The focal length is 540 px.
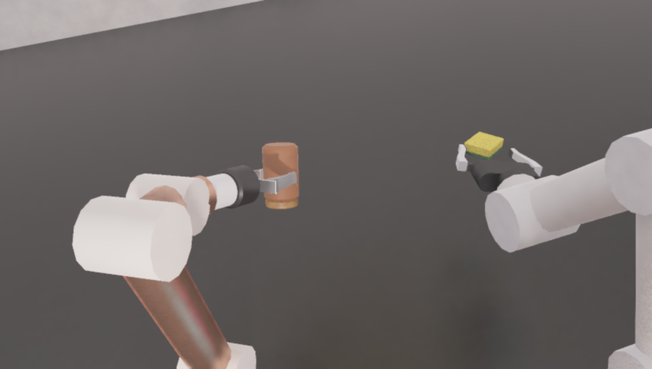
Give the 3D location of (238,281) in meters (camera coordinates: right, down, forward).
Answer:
(-0.194, 0.217, 1.207)

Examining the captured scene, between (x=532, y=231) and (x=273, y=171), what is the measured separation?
47.3 cm

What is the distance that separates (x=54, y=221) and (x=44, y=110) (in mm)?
741

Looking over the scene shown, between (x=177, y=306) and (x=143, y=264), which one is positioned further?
(x=177, y=306)

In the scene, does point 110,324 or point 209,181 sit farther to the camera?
point 110,324

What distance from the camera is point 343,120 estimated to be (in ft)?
5.72

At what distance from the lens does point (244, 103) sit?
190.2 cm

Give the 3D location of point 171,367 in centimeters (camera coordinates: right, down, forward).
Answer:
(-29.6, 35.1, 104.0)

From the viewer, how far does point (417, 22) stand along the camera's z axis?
2.37 meters

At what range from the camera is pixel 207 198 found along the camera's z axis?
2.822 ft

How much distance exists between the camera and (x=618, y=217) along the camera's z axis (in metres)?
1.26

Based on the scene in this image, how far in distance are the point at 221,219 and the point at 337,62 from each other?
96.6 cm

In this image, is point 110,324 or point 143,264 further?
point 110,324

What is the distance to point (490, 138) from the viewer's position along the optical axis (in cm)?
118.8

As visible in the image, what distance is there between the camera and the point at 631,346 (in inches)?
32.27

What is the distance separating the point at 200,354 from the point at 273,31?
193.8 cm

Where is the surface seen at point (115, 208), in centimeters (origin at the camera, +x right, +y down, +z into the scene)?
(-22.9, 2.6, 59.0)

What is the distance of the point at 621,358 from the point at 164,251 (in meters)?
0.68

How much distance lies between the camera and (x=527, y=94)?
1.77 metres

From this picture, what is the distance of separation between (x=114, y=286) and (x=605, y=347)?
1.02 m

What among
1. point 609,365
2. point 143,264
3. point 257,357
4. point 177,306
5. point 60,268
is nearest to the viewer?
point 143,264

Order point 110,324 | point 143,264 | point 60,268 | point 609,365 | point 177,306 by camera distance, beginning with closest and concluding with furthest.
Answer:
point 143,264, point 177,306, point 609,365, point 110,324, point 60,268

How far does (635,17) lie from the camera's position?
2198 mm
